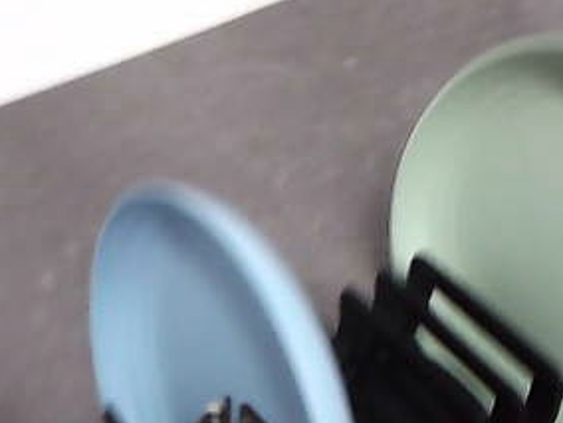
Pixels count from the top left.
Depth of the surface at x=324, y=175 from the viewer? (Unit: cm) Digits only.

65.7

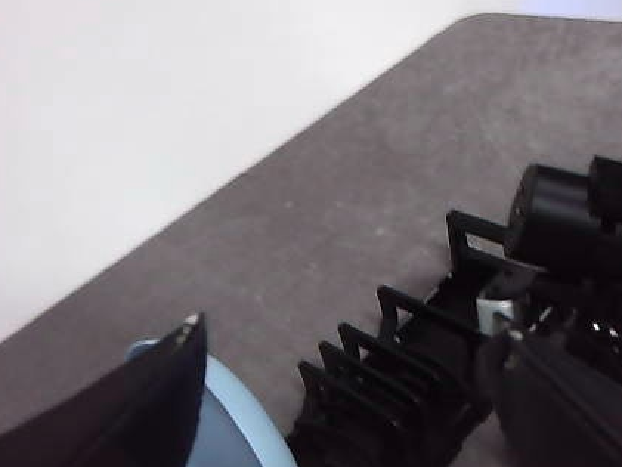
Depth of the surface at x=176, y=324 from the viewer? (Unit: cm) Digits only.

73.2

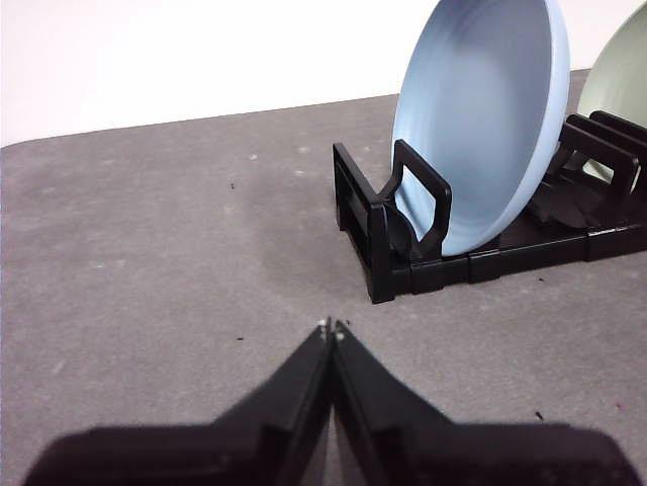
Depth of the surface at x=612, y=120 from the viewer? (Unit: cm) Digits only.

39.3

